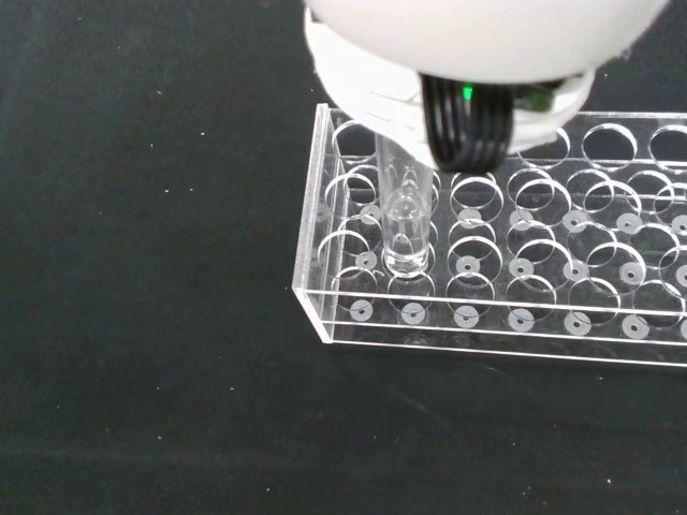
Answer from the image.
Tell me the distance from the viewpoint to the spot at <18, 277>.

Roughly 13.0 inches

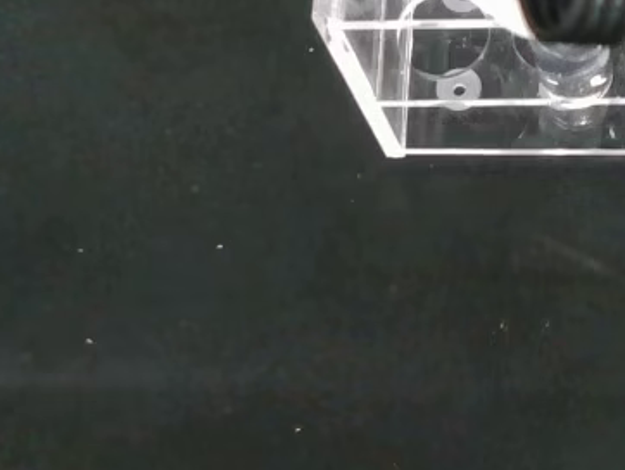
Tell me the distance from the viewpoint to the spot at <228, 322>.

Roughly 9.6 inches

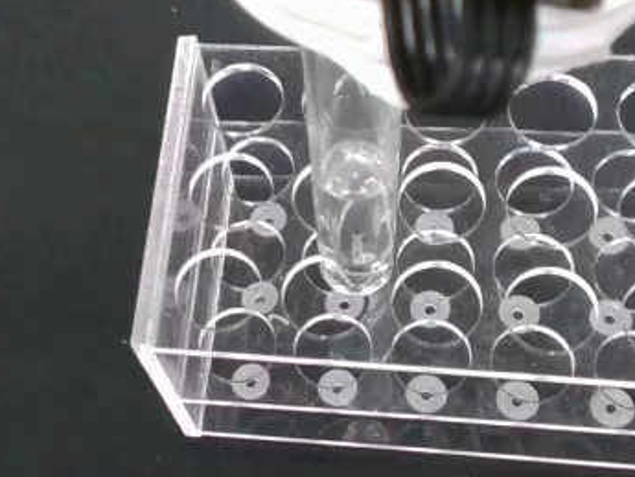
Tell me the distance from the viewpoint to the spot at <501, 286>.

Roughly 12.4 inches

